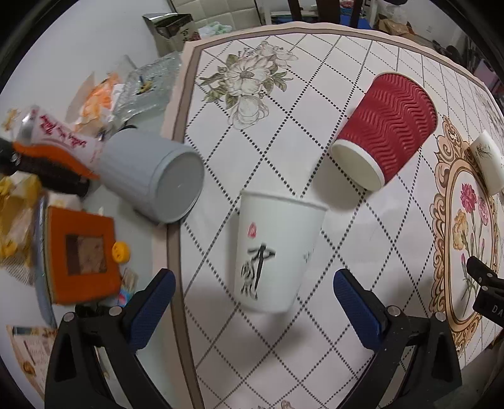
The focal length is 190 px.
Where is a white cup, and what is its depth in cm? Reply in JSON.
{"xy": [279, 229], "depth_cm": 12.8}
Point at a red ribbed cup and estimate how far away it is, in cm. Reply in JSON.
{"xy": [394, 118], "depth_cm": 11.6}
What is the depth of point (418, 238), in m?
0.16
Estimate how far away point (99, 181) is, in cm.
26.8
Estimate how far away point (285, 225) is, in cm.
12.8
